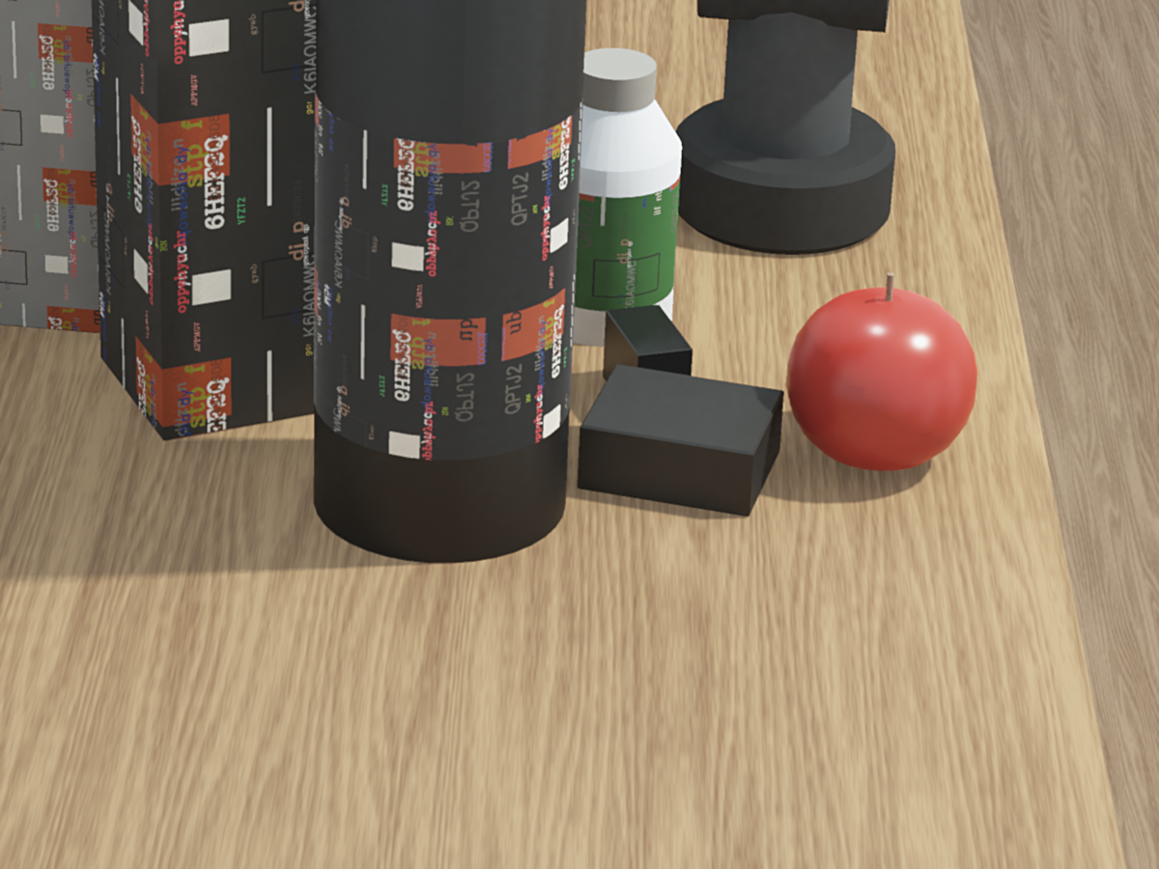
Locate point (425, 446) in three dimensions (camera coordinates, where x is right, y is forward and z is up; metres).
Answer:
(-0.051, 1.237, -0.004)

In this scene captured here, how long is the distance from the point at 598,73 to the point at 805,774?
1.073 ft

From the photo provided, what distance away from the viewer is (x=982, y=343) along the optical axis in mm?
1420

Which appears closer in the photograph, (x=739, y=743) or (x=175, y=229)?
(x=739, y=743)

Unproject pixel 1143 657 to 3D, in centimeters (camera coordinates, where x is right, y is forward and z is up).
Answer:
(44.9, 296.4, -17.7)

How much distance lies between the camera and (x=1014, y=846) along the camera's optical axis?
1.124 meters

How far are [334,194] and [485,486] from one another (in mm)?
112

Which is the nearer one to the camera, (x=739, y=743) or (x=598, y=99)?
(x=739, y=743)

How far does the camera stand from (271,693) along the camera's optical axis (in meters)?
1.183

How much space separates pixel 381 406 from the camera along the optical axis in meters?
1.235

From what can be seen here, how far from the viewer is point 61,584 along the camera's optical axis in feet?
4.057

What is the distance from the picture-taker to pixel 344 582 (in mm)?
1245

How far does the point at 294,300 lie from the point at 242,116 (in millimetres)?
77

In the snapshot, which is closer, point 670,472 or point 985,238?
point 670,472

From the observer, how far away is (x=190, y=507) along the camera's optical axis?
1.285 metres

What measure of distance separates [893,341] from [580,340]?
157 millimetres

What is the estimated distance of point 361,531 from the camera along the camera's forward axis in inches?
49.67
